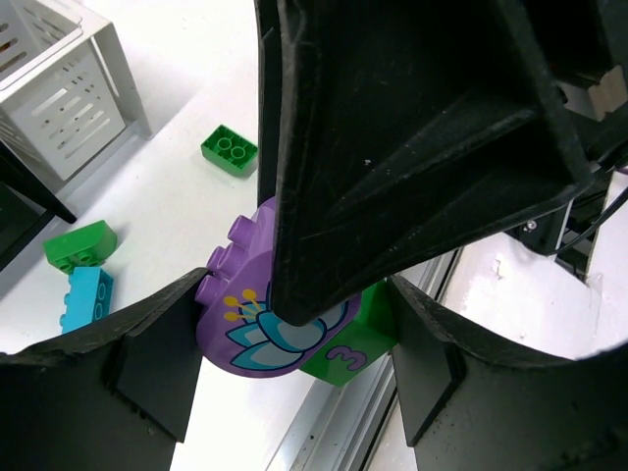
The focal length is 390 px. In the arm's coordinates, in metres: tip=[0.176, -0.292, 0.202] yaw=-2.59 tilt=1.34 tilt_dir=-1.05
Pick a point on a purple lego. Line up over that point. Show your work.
Purple lego: at (242, 338)
Going straight down, the gripper lands at: (298, 282)
Gap right in the image ≈ -0.019 m
Gap up in the image ≈ -0.025 m
Image right, in the arm's axes = (cos(yaw), sin(yaw)) = (cos(-2.59), sin(-2.59)) = (-0.852, -0.524)
Image up, in the arm's axes = (-sin(yaw), cos(yaw)) = (0.524, -0.852)
Move = gap right · image right + gap up · image up = -0.019 · (-0.852, -0.524) + (-0.025) · (0.524, -0.852) = (0.003, 0.031) m
Goal = tip + move = (0.176, -0.292) + (0.003, 0.031) = (0.179, -0.261) m
Length of the move = √(0.003² + 0.031²) = 0.031 m
Lined up already (within 0.02 m)? 0.031 ≥ 0.02, so no
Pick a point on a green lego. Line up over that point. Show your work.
Green lego: at (85, 245)
Going straight down, the gripper lands at: (298, 282)
Gap right in the image ≈ -0.153 m
Gap up in the image ≈ 0.074 m
Image right, in the arm's axes = (cos(yaw), sin(yaw)) = (cos(-2.59), sin(-2.59)) = (-0.852, -0.524)
Image up, in the arm's axes = (-sin(yaw), cos(yaw)) = (0.524, -0.852)
Move = gap right · image right + gap up · image up = -0.153 · (-0.852, -0.524) + 0.074 · (0.524, -0.852) = (0.169, 0.017) m
Goal = tip + move = (0.176, -0.292) + (0.169, 0.017) = (0.345, -0.275) m
Length of the move = √(0.169² + 0.017²) = 0.170 m
Lined up already (within 0.02 m)? 0.170 ≥ 0.02, so no
